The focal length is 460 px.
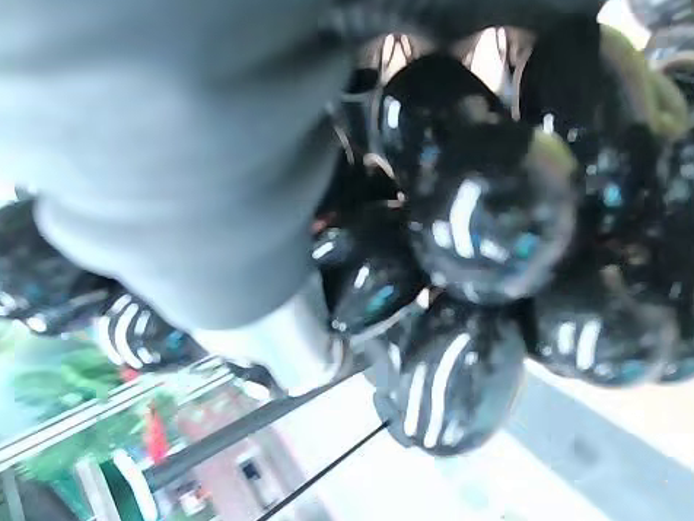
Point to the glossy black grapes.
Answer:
[490, 235]

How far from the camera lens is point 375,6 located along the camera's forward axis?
0.236 feet

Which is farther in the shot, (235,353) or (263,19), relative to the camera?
(235,353)

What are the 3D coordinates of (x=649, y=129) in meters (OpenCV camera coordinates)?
(0.050, -0.021, 0.076)

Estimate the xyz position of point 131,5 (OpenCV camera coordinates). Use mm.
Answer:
(-21, -25, 49)

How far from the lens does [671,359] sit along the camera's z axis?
0.08 meters

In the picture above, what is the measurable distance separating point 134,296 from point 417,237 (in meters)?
0.07

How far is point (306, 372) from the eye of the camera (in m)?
0.10

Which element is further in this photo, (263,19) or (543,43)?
(543,43)

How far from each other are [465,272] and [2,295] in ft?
0.30

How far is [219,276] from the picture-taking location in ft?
0.24

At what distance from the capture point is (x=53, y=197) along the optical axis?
0.07 meters

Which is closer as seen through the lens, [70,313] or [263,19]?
[263,19]

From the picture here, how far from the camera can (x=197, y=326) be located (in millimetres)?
91

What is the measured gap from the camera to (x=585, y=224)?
0.08 meters

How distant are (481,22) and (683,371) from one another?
7.2cm

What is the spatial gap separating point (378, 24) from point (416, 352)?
56 mm

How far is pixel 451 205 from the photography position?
72mm
